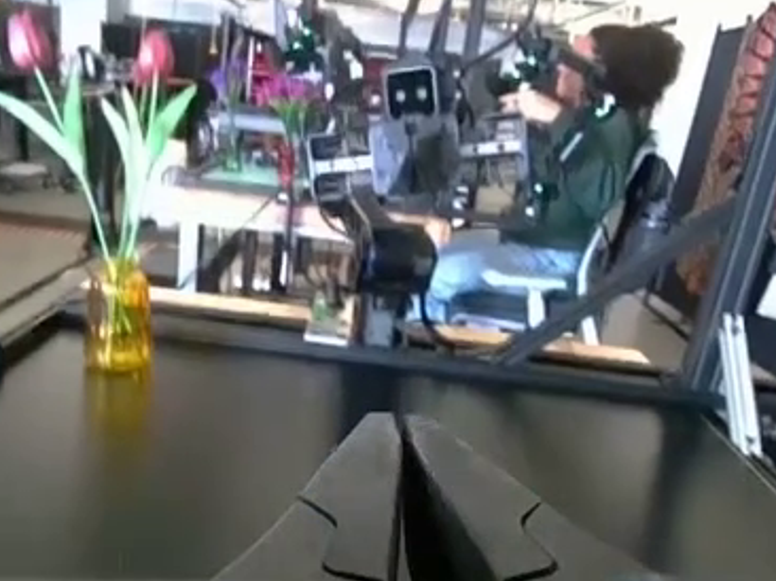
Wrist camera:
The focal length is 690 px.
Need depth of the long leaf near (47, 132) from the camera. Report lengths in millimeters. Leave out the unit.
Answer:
629
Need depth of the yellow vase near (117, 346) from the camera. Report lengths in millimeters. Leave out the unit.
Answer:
676
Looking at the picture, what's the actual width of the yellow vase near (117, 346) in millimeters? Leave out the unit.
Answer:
59
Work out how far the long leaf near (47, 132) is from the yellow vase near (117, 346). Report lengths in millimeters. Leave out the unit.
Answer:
209
